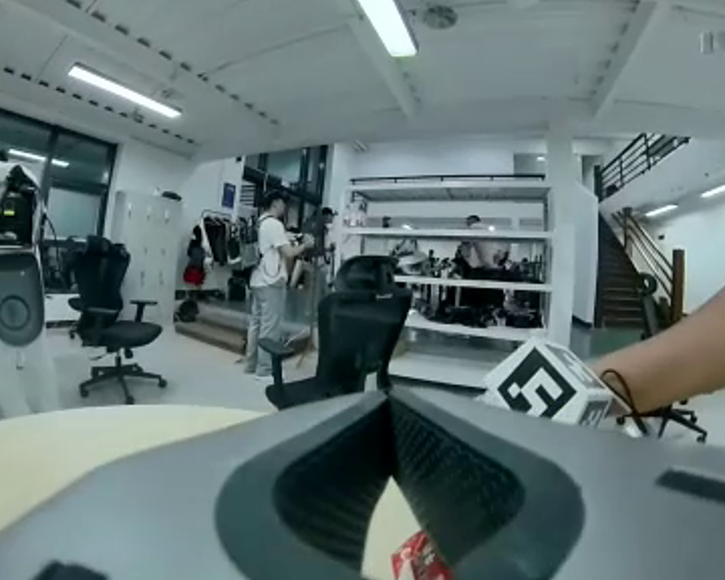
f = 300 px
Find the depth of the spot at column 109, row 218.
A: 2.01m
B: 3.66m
B
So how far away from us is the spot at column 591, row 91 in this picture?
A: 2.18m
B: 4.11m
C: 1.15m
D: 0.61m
A
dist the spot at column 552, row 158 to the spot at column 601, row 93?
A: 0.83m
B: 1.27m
A
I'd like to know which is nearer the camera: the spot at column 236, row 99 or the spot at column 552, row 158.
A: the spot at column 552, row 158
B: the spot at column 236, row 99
A
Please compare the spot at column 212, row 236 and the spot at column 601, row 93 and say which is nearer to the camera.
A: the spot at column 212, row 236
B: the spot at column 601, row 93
B
